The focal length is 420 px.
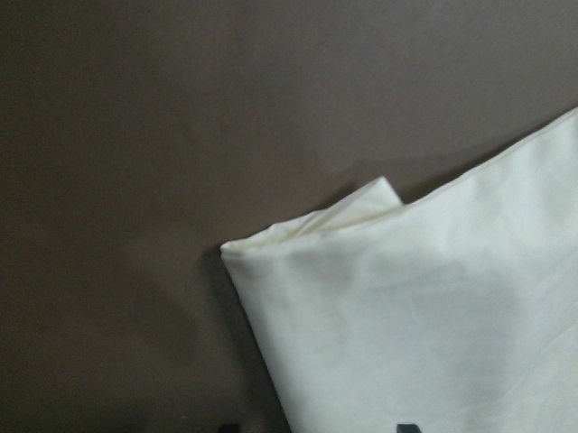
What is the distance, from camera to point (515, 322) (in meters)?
0.211

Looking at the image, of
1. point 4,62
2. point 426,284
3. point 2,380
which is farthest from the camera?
point 426,284

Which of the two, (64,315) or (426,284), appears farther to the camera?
(426,284)

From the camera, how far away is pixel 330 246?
0.163 meters

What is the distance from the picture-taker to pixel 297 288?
0.167 metres

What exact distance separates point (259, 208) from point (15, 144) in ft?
0.279

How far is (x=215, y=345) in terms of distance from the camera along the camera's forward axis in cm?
17.5

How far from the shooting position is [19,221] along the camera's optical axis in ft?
0.462

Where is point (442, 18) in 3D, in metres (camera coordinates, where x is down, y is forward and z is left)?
(-0.083, 0.173, -0.063)

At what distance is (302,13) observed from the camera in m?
0.154

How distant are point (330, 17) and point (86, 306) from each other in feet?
0.461

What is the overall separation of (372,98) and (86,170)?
0.111 meters

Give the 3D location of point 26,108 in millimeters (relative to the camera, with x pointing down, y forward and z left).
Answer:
(-35, 134, 84)

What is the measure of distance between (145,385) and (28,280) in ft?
0.200

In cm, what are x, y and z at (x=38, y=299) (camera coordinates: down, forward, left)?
(2.8, 14.9, 8.9)

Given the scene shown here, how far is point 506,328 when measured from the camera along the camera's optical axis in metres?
0.211

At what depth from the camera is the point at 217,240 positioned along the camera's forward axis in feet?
0.539

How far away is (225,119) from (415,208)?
0.084 m

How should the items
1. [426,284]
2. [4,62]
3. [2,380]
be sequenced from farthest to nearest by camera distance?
1. [426,284]
2. [2,380]
3. [4,62]

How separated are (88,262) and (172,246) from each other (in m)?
0.030

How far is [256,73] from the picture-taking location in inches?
6.04

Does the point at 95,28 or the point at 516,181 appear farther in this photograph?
the point at 516,181

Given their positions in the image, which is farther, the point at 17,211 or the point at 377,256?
the point at 377,256
